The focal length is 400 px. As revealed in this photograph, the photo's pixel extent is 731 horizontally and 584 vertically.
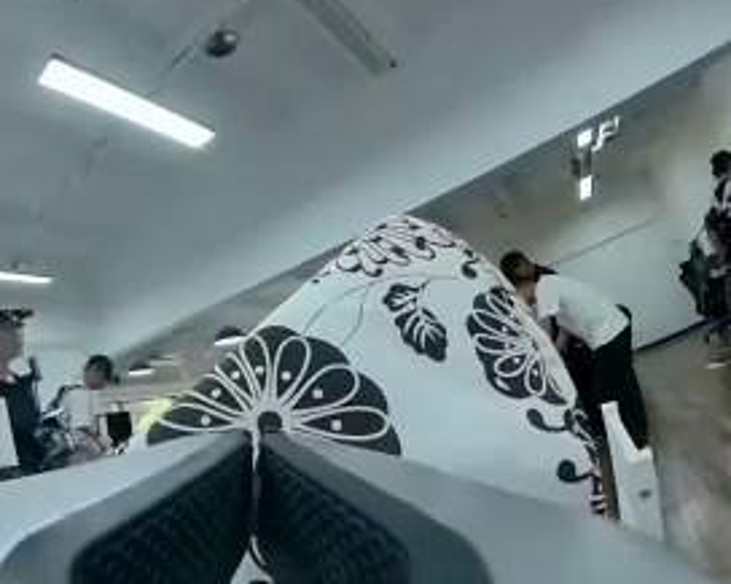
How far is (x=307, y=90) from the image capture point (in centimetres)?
331.4

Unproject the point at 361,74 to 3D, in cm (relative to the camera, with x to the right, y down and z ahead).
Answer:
(3.1, -186.9, 324.9)

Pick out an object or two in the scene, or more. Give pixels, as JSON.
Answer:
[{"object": "printed cloth", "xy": [434, 324]}]

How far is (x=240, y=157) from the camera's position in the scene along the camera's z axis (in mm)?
3853

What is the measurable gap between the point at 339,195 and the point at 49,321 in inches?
167.64

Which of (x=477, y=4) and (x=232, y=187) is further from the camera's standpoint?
(x=232, y=187)

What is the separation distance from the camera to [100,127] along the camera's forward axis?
2.83 metres

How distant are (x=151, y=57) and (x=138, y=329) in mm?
3346

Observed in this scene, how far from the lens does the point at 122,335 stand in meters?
4.67

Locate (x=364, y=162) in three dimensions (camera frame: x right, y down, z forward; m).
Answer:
(0.013, -1.039, 3.226)

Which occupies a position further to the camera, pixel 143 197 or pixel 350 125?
pixel 143 197

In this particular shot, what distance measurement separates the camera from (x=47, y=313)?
4364 mm

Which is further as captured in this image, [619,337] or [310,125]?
[310,125]

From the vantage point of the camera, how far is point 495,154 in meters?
2.75

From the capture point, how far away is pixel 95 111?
263.2cm

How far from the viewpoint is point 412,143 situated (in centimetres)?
304.8

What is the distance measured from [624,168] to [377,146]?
475.2 centimetres

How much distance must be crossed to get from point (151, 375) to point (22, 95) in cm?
443.9
